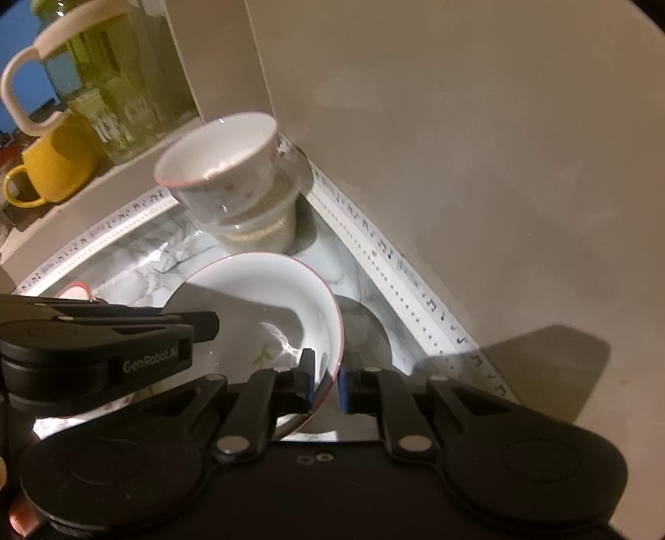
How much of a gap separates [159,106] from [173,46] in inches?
2.92

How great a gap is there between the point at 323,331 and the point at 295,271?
0.035m

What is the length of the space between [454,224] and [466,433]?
10.1 cm

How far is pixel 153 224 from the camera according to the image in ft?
1.059

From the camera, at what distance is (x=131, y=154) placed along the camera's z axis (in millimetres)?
270

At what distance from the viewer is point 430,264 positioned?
6.74 inches

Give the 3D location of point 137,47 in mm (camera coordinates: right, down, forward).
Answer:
(-193, -243, 205)

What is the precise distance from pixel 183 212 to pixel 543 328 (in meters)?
0.361

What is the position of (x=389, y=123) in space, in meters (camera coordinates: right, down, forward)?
(0.033, -0.080, 0.139)

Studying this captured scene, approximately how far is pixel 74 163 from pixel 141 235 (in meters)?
0.126

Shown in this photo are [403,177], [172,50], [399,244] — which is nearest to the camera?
[403,177]

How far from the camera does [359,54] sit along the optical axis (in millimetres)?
125

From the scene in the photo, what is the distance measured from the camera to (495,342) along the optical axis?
0.139 m

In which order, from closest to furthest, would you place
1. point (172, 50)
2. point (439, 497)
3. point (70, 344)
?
point (439, 497), point (70, 344), point (172, 50)

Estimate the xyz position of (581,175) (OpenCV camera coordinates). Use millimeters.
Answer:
(71, -30, 60)

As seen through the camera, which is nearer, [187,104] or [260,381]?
[260,381]

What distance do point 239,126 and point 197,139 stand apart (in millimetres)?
45

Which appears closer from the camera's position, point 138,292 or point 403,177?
point 403,177

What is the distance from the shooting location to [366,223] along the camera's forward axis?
230 millimetres

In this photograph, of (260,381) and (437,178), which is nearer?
(260,381)

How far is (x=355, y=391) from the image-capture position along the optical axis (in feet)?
0.319

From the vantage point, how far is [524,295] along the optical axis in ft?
0.350

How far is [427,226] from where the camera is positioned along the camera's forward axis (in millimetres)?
155
